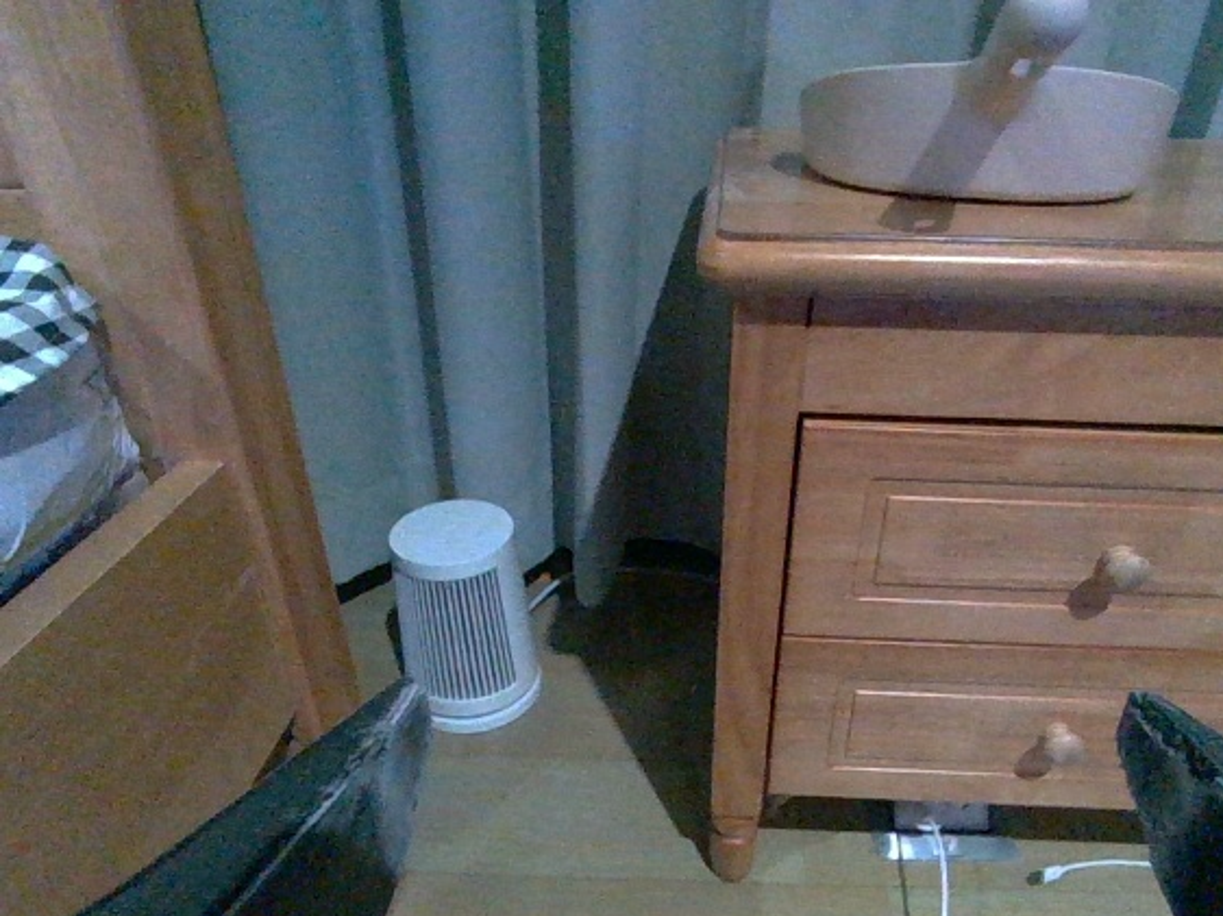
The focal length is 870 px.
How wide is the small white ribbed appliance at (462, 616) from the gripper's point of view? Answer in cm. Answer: 12.4 cm
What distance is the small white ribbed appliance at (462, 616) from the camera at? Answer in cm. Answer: 78.7 cm
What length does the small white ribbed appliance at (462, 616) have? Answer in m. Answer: 0.225 m
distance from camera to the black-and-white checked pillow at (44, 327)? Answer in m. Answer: 0.369 m
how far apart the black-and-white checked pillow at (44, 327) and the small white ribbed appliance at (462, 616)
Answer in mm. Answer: 454 mm
